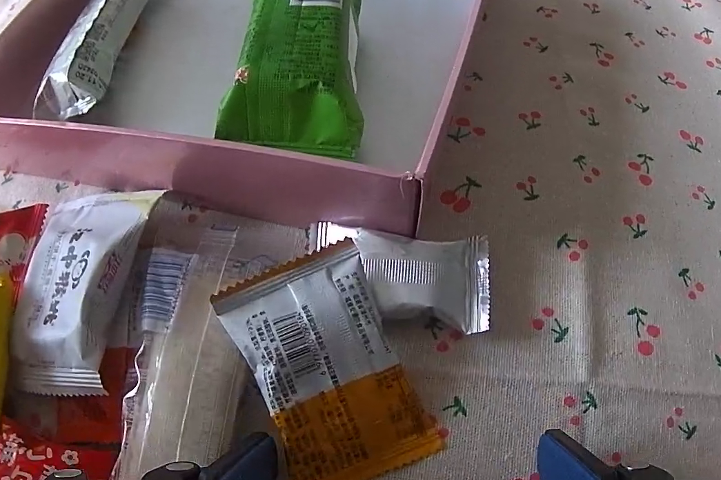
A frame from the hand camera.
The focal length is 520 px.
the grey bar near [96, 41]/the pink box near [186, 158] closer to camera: pink box
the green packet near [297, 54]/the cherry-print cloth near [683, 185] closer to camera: green packet
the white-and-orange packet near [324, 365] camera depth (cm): 15
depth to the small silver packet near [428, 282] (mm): 168
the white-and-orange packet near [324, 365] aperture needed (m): 0.04
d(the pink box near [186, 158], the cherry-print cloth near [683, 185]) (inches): 8
